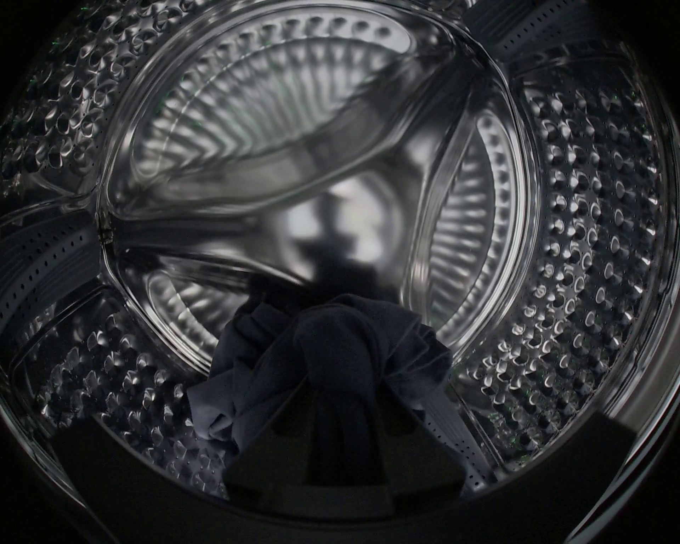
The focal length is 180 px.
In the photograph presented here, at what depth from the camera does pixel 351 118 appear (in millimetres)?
103

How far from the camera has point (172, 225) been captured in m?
0.112

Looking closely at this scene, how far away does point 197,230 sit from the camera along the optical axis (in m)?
0.118
